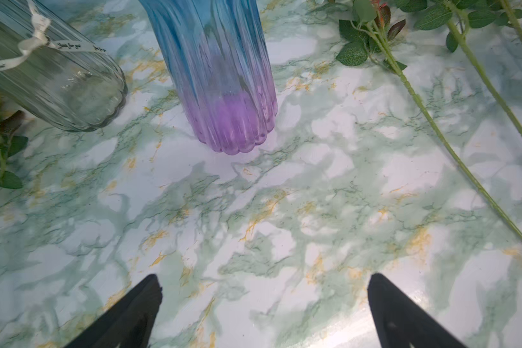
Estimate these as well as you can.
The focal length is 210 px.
Which side is the vase seen at [214, 9] on compared to the thin green stem seen at [458, 35] in the image, right or left? Answer in JSON. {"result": "left"}
If the gripper picked up the thin green stem seen at [458, 35], would it bring it closer to the camera or farther from the camera to place it at the vase seen at [214, 9]? Answer in JSON. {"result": "closer"}
